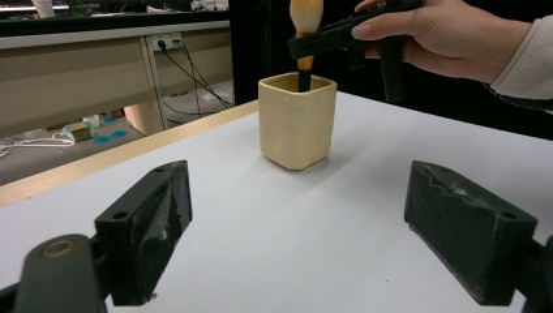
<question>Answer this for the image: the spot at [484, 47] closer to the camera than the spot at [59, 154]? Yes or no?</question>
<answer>yes</answer>
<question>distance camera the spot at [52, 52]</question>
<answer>1.21 metres</answer>
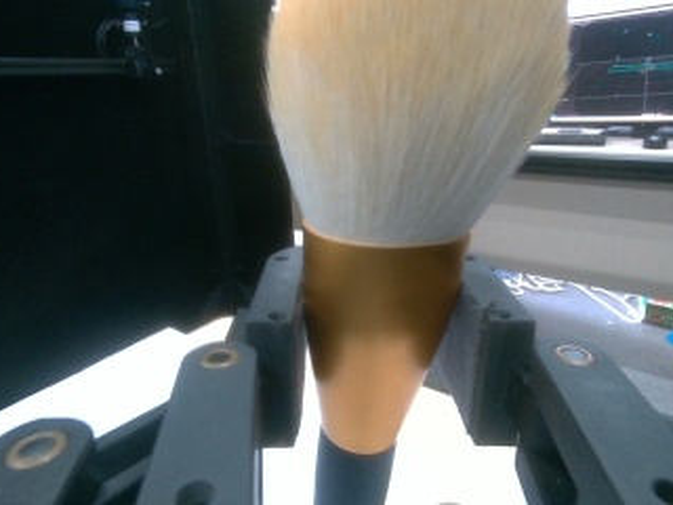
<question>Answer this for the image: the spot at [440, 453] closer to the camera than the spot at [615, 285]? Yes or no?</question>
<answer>yes</answer>
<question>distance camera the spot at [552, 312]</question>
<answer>1.94 metres</answer>
